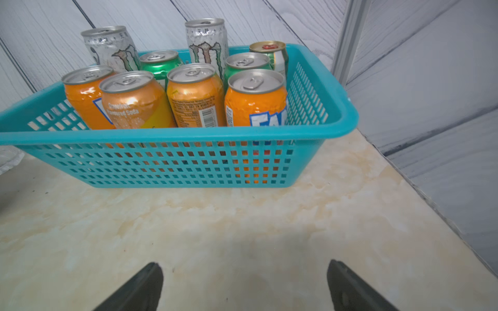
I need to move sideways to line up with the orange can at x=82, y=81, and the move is 18.8 centimetres to the left.
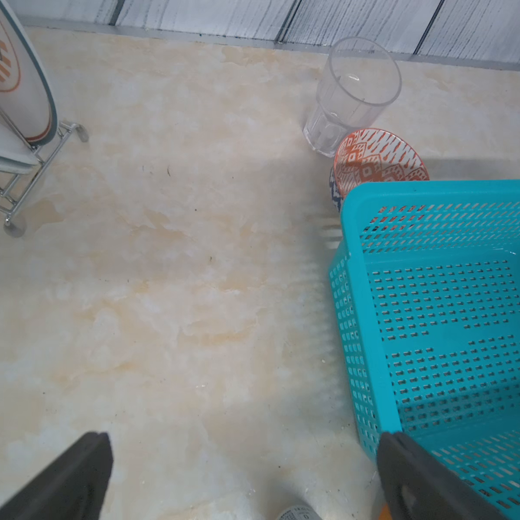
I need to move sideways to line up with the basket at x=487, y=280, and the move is 32.0 centimetres to the right.
